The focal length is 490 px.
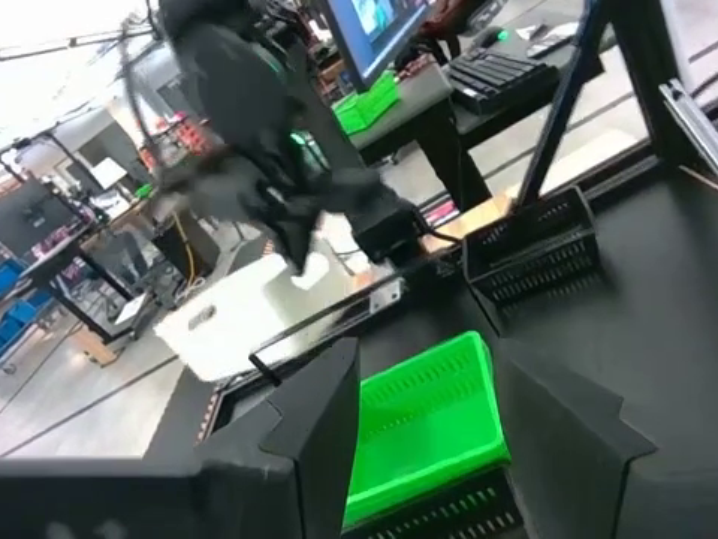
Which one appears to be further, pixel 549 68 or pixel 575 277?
pixel 549 68

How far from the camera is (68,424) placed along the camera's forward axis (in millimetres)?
3429

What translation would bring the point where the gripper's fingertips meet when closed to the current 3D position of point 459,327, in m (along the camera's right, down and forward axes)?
(0.107, 0.050, 0.472)

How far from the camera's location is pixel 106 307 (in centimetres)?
439.9

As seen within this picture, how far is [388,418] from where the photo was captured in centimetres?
42.0

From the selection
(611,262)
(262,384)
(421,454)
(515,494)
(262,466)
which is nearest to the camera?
(262,466)

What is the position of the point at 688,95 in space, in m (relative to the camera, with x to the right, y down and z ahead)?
(0.368, -0.194, 0.518)

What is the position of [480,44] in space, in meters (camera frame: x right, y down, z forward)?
(0.319, -0.587, 1.248)

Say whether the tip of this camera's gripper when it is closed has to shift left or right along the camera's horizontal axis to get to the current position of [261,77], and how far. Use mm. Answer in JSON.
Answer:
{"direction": "left", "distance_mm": 88}

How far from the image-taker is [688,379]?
1.206 ft

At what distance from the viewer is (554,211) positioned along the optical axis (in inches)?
23.27

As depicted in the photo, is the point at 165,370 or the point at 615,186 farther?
the point at 165,370

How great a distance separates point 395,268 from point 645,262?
12.42 inches

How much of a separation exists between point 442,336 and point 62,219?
4182mm

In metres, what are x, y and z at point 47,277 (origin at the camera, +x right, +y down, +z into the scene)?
(-2.369, 0.064, 3.790)

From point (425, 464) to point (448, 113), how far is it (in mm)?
755

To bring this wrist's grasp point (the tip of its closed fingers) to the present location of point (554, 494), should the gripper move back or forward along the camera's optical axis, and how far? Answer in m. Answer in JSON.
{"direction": "back", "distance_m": 0.034}

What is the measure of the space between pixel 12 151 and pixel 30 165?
173 mm

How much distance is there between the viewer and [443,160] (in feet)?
3.289

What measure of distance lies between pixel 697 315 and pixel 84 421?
12.213 feet

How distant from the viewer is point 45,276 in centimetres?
377.8

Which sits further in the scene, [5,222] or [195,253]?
[195,253]

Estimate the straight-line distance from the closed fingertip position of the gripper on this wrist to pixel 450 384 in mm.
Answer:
307

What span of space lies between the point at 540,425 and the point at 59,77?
552.9 centimetres

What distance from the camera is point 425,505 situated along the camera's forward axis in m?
0.306

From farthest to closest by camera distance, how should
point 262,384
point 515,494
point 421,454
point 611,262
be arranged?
point 262,384 → point 611,262 → point 421,454 → point 515,494

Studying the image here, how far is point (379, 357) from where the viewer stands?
62.9cm
